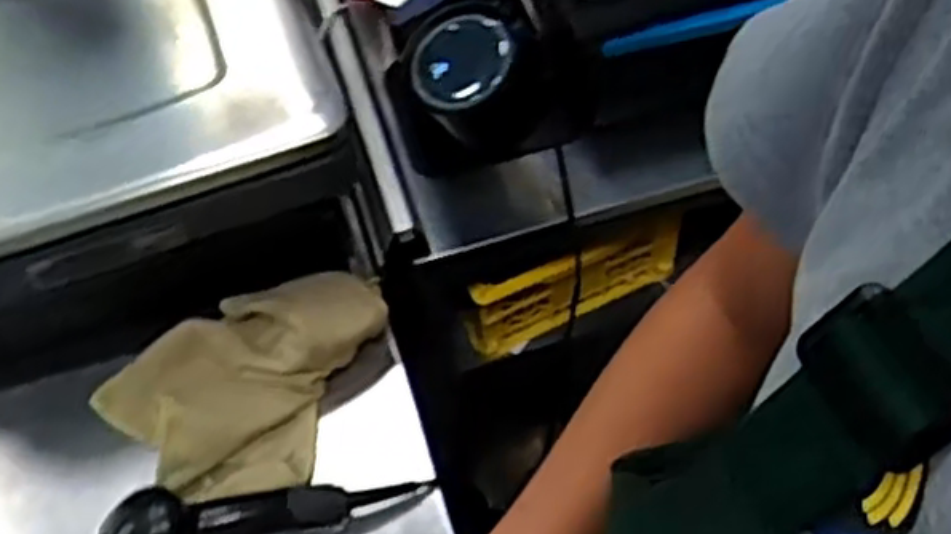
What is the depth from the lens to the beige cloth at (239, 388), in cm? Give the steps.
Edges: (156, 478), (382, 294)
Physical size across the view ≈ 20.3 cm
Size in the image = √((382 − 156)² + (478 − 294)²) = 291 px
Focal length ≈ 1060 px
Distance = focal length × physical size ÷ size in the image = 1060 × 20.3 ÷ 291 = 73.9 cm
